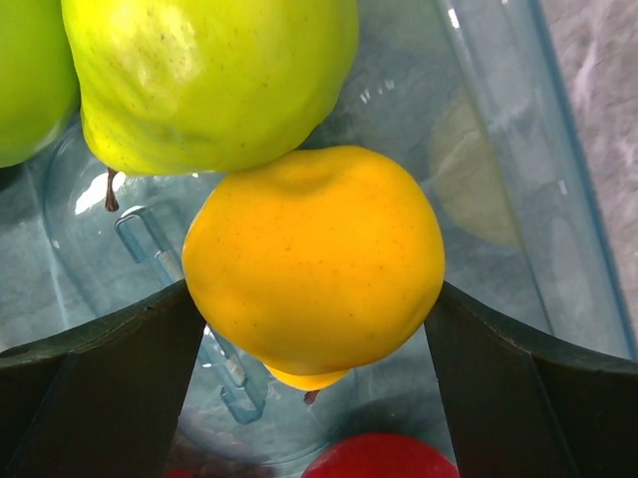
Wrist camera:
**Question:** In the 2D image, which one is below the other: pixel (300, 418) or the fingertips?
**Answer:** pixel (300, 418)

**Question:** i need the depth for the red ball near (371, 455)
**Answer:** 0.155 meters

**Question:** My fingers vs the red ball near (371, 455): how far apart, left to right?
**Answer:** right by 0.024 meters

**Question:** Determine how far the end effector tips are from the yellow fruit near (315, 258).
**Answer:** 0.050 meters

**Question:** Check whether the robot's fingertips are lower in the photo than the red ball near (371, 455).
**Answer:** no

